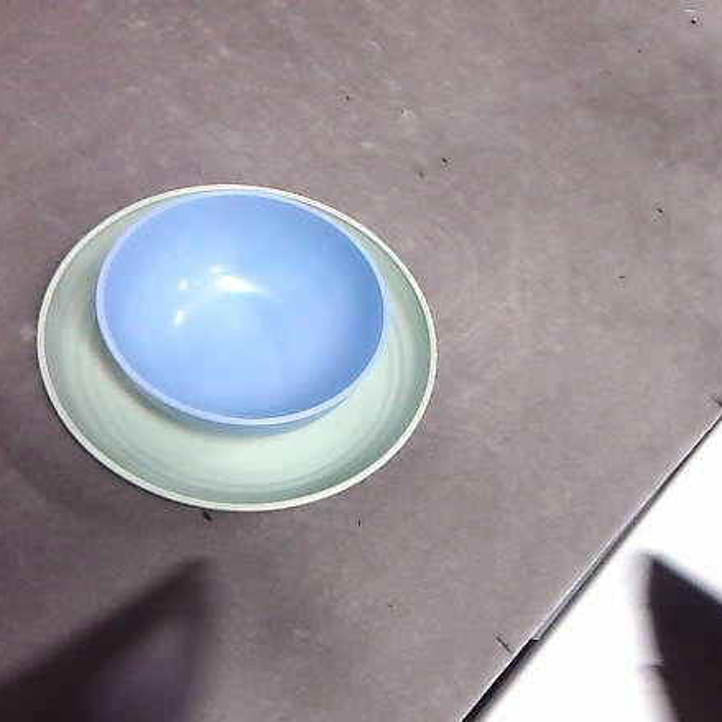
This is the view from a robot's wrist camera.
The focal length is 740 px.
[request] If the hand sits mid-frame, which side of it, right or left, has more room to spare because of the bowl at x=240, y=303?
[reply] right
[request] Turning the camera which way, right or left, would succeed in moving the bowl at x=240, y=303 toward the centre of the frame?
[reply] left
